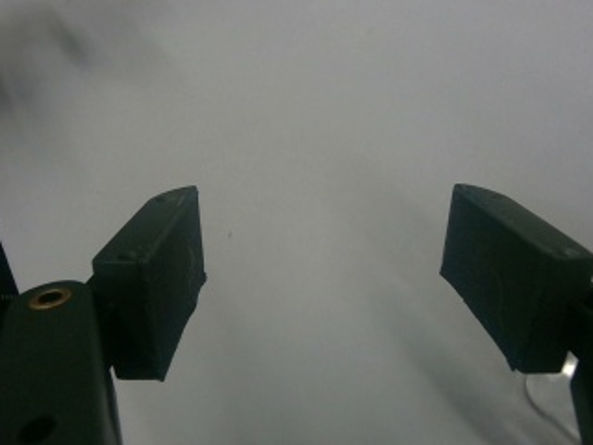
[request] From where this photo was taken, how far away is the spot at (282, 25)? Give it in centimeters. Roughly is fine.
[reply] That's 25 centimeters.
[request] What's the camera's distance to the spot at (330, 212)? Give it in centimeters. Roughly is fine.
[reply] 19 centimeters or so.
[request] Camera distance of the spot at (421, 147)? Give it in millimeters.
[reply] 185 millimeters from the camera.
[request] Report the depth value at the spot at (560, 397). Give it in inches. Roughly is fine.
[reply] That's 5 inches.
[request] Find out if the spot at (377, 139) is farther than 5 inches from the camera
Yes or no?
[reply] Yes
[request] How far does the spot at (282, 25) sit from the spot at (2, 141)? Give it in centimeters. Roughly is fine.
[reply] Roughly 22 centimeters in a straight line.
